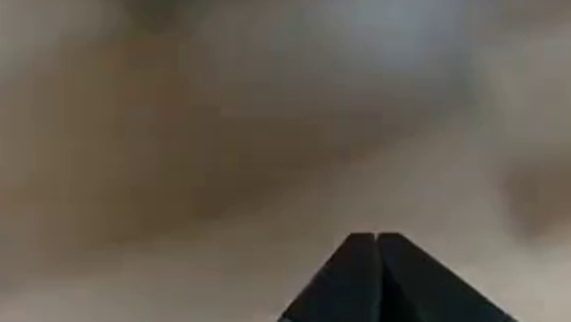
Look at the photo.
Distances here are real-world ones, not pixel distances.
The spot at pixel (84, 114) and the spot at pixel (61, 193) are fourteen millimetres apart.
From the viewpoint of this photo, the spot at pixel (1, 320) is one hundred eleven millimetres away.
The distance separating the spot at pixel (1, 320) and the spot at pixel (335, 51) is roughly seventy-two millimetres.
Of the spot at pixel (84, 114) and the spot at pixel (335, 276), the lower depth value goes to the spot at pixel (335, 276).
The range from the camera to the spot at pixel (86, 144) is one hundred nine millimetres.
